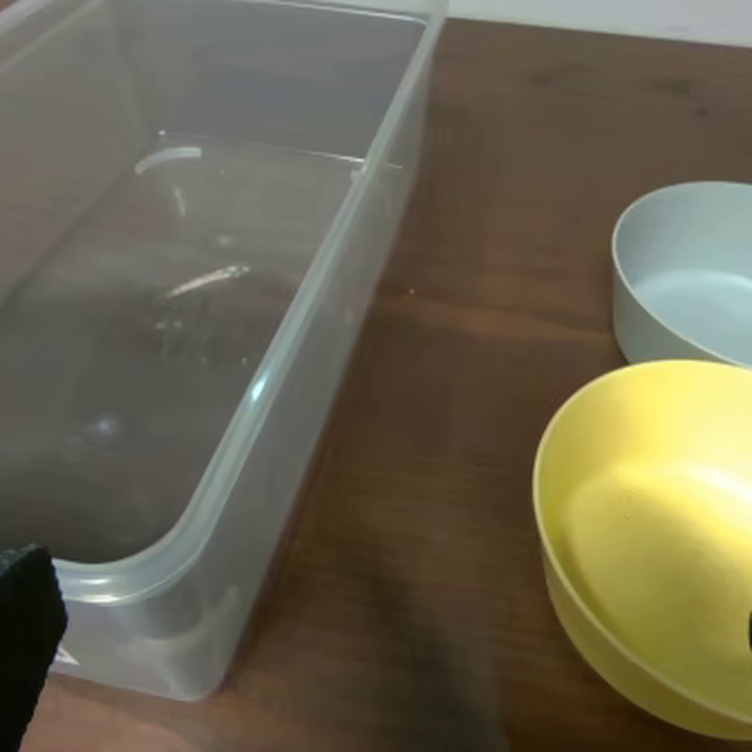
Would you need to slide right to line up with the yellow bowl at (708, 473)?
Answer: yes
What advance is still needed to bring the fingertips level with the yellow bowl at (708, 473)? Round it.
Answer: Roughly 15 cm ahead of the tips.
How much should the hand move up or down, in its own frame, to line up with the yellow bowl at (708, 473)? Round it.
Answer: Move the gripper 8 cm down.
